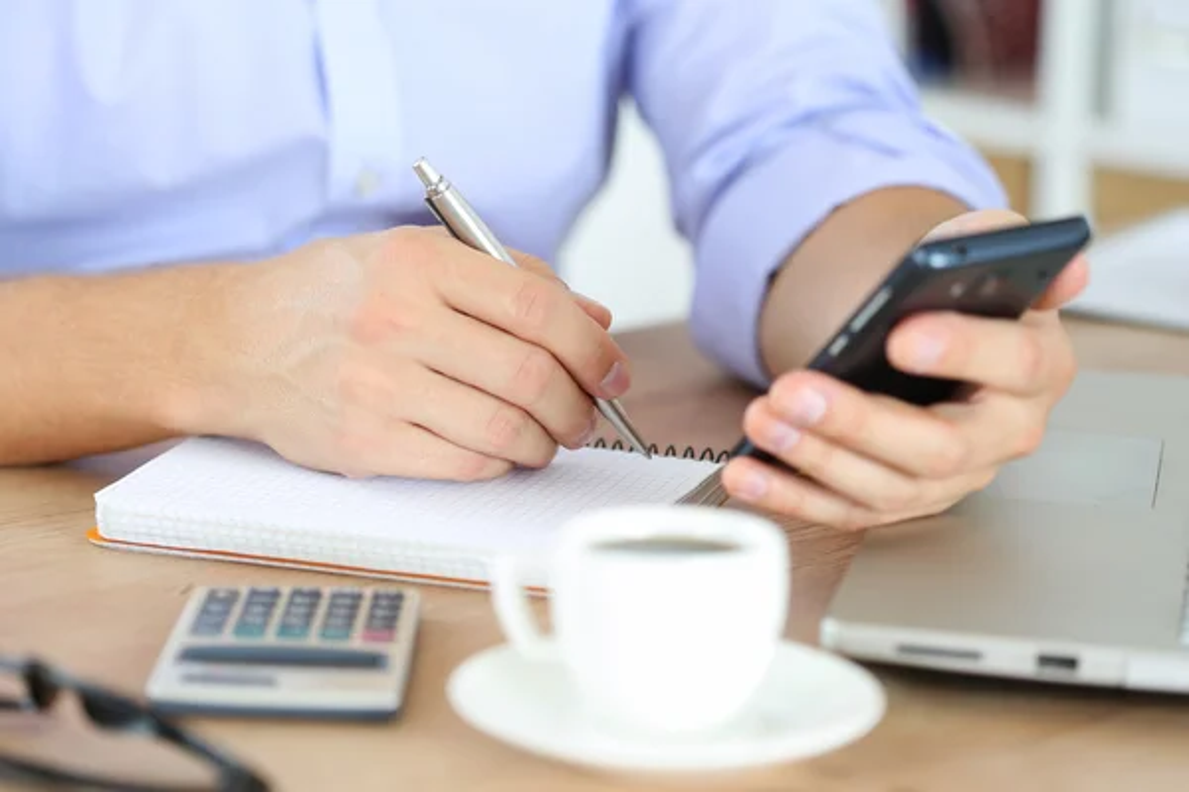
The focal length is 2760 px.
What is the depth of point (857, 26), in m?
1.300
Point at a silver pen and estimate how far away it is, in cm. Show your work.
Pixel: (488, 244)
Edge pixels: (417, 161), (647, 454)
Size in the image = sqrt((647 - 417)^2 + (454 - 161)^2) = 372 px
Actual size: about 13.3 cm
Depth = focal length * actual size / size in the image = 2760 * 13.3 / 372 = 98.7 cm
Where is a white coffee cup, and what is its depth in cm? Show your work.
Pixel: (654, 614)
Edge pixels: (496, 610), (785, 614)
Size in the image = sqrt((785 - 496)^2 + (614 - 610)^2) = 289 px
Actual size: about 7.9 cm
Depth = focal length * actual size / size in the image = 2760 * 7.9 / 289 = 75.4 cm
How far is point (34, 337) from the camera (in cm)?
104.9
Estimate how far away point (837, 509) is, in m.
0.903
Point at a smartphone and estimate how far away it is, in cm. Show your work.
Pixel: (946, 288)
Edge pixels: (732, 454), (1080, 216)
Size in the image = sqrt((1080 - 732)^2 + (454 - 216)^2) = 422 px
Actual size: about 13.2 cm
Depth = focal length * actual size / size in the image = 2760 * 13.2 / 422 = 86.3 cm
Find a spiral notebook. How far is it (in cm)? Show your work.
Pixel: (375, 509)
Edge pixels: (96, 515), (720, 497)
Size in the image = sqrt((720 - 96)^2 + (515 - 497)^2) = 624 px
Actual size: about 21.3 cm
Depth = focal length * actual size / size in the image = 2760 * 21.3 / 624 = 94.2 cm
